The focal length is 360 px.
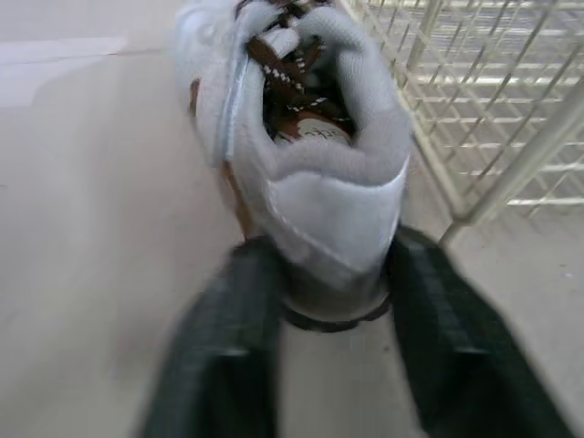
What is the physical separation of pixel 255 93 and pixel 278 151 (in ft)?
0.063

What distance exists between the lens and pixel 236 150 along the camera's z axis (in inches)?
3.38

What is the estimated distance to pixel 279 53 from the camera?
0.092 metres

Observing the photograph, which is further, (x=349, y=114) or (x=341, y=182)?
(x=349, y=114)

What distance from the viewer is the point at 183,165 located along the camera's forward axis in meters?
0.143

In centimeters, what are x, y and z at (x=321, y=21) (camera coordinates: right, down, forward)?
(0.7, -5.2, 9.4)

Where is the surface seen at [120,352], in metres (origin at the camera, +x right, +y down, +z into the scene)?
(-0.047, 0.036, 0.097)

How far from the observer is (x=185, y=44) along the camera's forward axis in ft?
0.447

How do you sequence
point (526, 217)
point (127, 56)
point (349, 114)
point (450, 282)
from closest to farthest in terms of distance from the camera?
point (450, 282) → point (349, 114) → point (526, 217) → point (127, 56)

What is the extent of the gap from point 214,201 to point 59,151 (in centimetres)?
6.9

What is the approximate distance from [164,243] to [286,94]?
64 millimetres

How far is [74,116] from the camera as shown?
15.6 centimetres

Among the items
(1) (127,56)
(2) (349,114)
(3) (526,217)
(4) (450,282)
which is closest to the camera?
(4) (450,282)

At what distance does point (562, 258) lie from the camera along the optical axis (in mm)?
124

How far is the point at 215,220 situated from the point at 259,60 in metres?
0.058

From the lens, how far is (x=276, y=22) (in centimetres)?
9.8

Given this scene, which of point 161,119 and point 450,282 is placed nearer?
point 450,282

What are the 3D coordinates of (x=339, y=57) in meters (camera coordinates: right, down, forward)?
(0.012, -0.043, 0.095)

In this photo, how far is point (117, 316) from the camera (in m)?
0.103

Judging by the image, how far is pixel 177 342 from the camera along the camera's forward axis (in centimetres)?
6.4

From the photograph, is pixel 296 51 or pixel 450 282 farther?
pixel 296 51

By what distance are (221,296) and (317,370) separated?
0.038 metres

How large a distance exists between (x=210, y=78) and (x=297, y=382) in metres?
0.079
